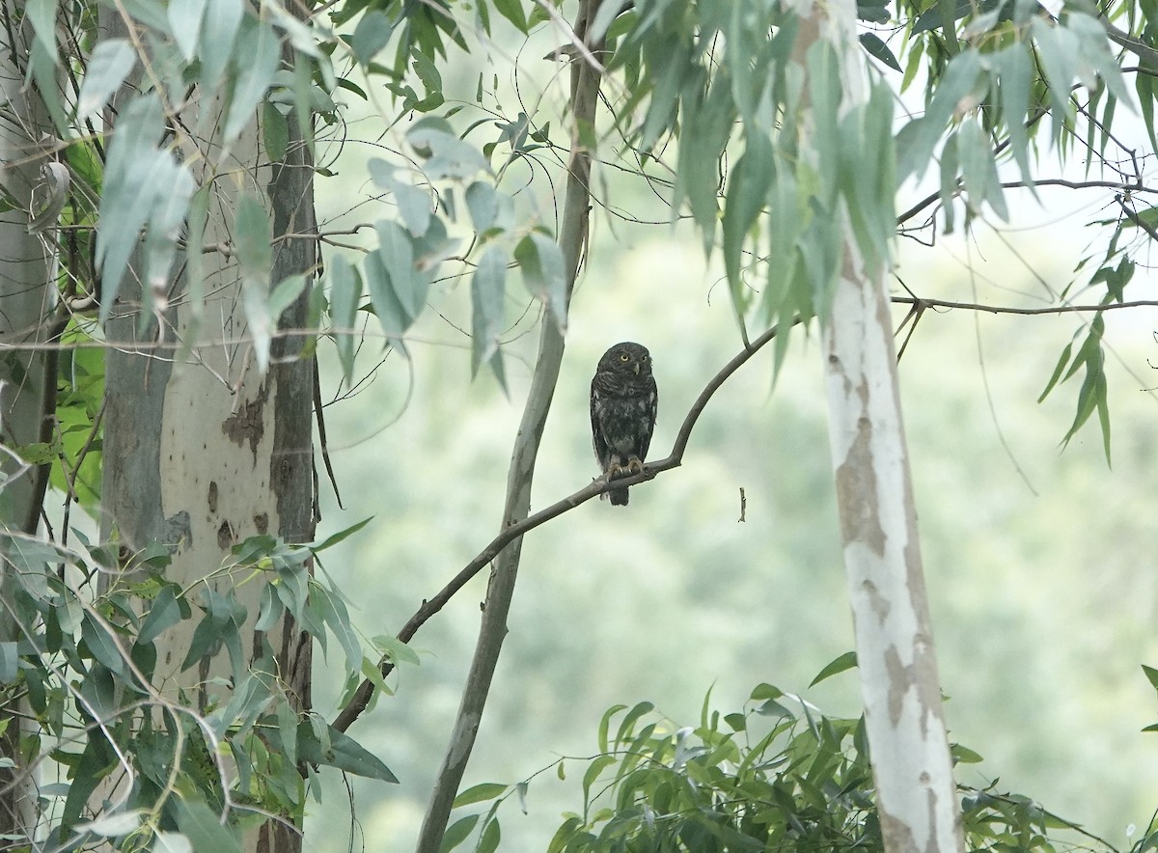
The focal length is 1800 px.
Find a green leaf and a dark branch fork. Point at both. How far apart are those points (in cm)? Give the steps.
Green leaf: pixel (1015, 100), depth ≈ 164.0 cm
Dark branch fork: pixel (542, 518), depth ≈ 230.9 cm
Offset across the image ≈ 60.8 cm
Depth offset = 230.9 - 164.0 = 66.9 cm
Total distance = √(offset across the image² + depth offset²) = √(60.8² + 66.9²) = 90.4 cm
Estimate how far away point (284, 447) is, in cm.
244.7
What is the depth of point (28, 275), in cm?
244.9
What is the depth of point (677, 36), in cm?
175.0
